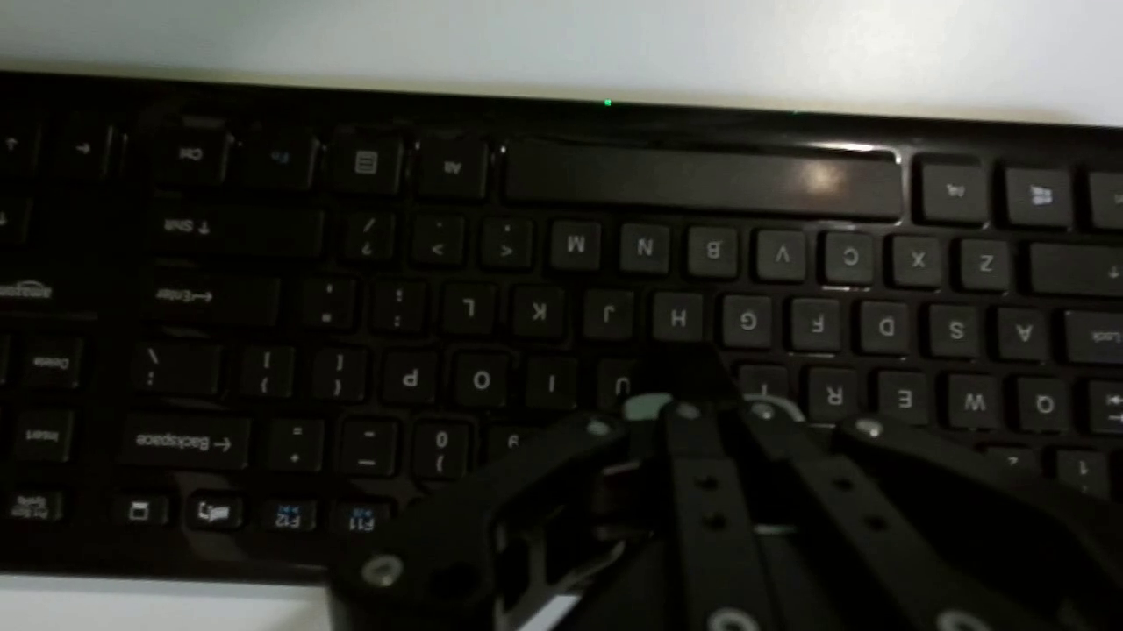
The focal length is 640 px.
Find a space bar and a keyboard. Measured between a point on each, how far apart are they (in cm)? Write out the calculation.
Space bar: pixel (563, 173), depth ≈ 17.7 cm
Keyboard: pixel (337, 279), depth ≈ 17.4 cm
Offset across the image ≈ 6.8 cm
Depth offset = 17.7 - 17.4 = 0.3 cm
Straight-line distance = √(offset across the image² + depth offset²) = √(6.8² + 0.3²) = 6.8 cm
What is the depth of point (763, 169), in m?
0.179
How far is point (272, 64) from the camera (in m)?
0.197
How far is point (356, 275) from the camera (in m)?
0.176
